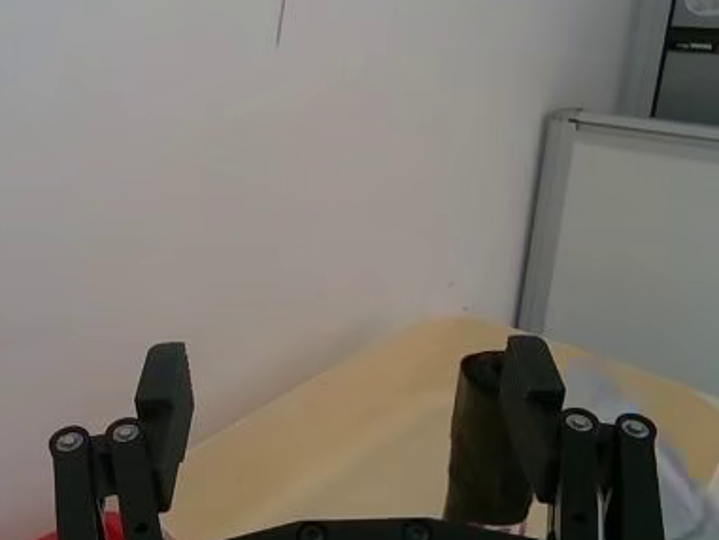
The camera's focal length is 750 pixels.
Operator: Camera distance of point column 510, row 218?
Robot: Depth: 81.0 cm.
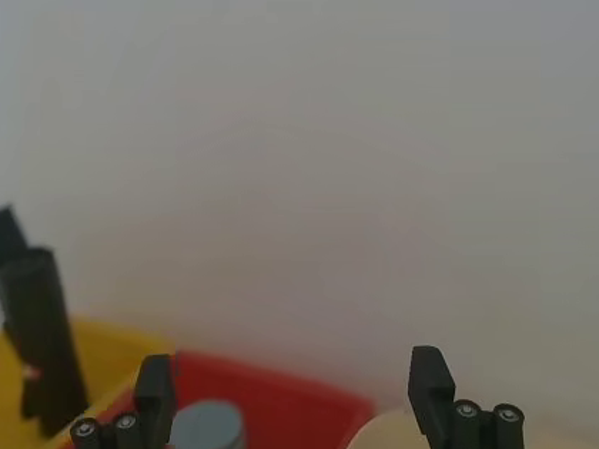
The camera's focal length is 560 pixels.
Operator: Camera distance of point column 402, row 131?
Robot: Depth: 35.0 cm.
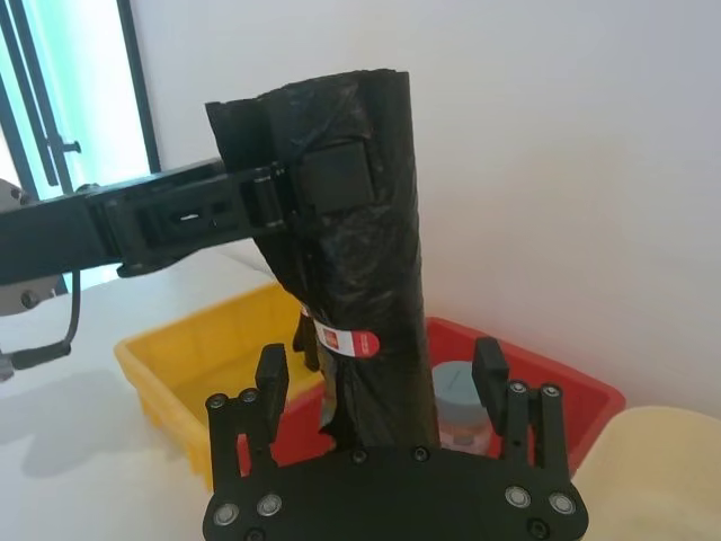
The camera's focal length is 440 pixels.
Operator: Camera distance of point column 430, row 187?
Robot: Depth: 43.5 cm.
